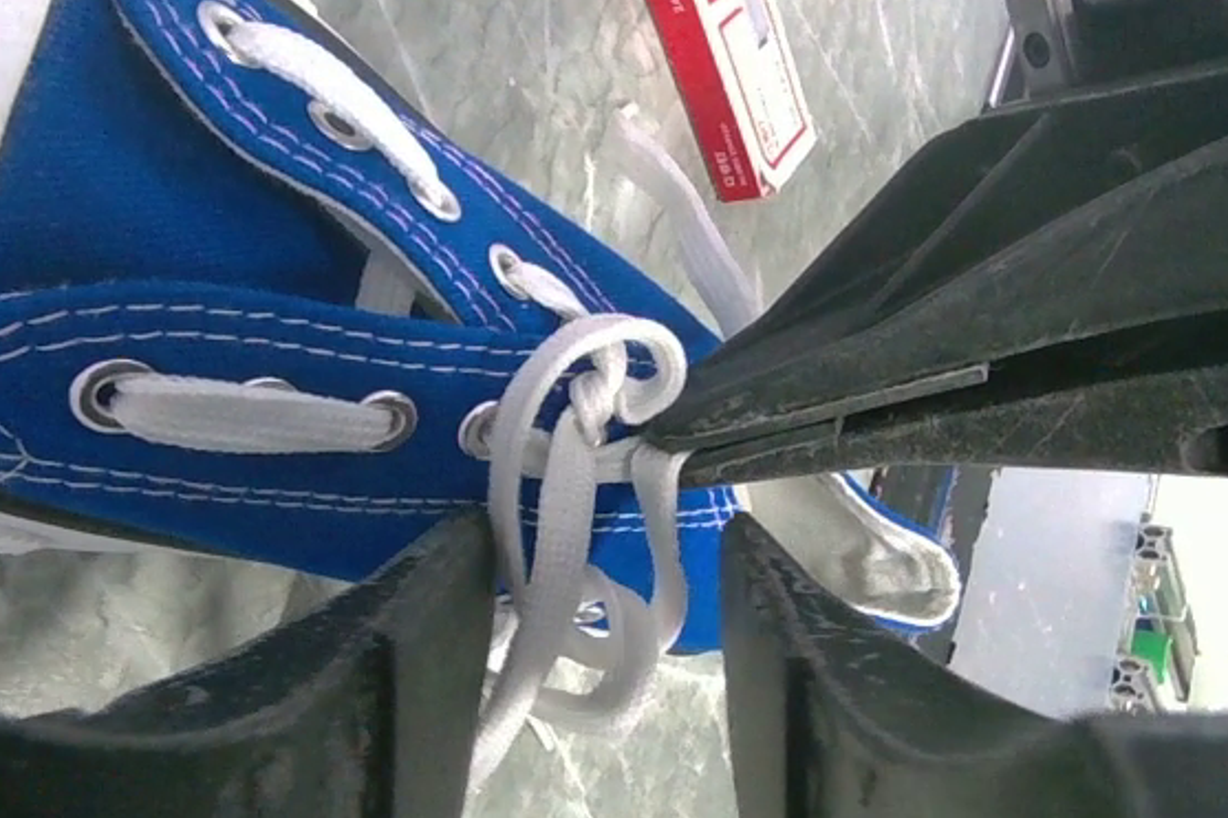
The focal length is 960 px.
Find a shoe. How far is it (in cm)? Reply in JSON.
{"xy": [148, 307], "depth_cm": 10.6}
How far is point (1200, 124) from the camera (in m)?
0.122
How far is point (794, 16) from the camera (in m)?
0.304
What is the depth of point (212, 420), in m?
0.111
